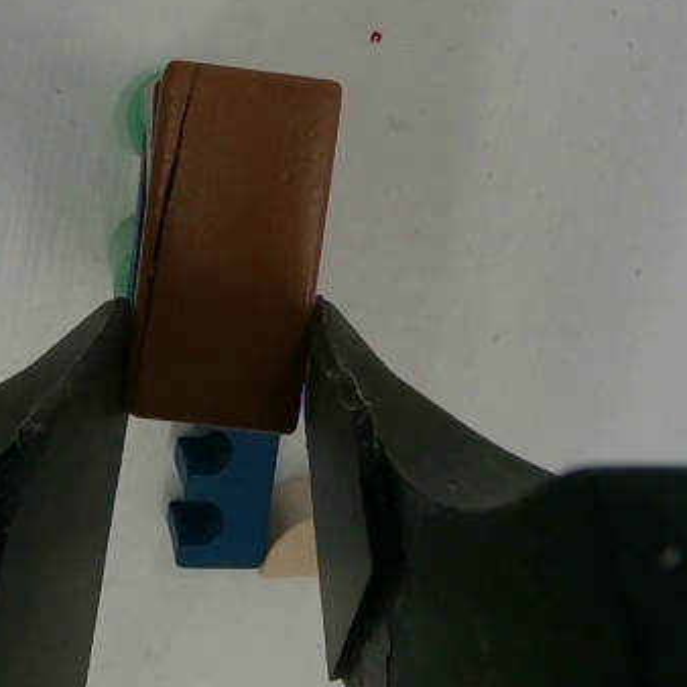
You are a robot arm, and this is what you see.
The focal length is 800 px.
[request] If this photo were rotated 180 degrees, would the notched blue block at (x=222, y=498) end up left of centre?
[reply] no
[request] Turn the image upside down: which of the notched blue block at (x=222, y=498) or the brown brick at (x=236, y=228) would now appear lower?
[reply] the brown brick
